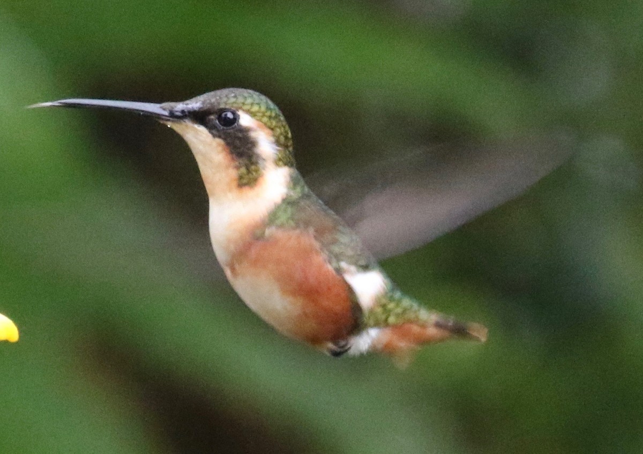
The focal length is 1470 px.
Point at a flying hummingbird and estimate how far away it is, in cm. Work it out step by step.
Pixel: (290, 231)
Edges: (109, 100), (402, 358)
Size in pixels = sqrt((402 - 109)**2 + (358 - 100)**2) = 390 px
Actual size ~ 4.8 cm
Distance = focal length * actual size / size in pixels = 1470 * 4.8 / 390 = 18.1 cm
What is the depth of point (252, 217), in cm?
17.7
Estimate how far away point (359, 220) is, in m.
0.192
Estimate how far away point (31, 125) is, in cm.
23.2
